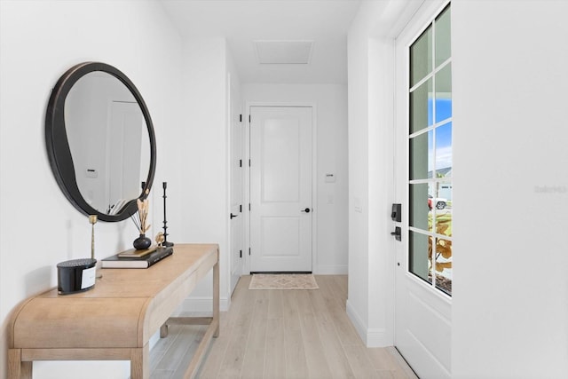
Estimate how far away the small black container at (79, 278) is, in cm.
121.5
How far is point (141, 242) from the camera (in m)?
1.890
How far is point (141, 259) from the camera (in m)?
1.661
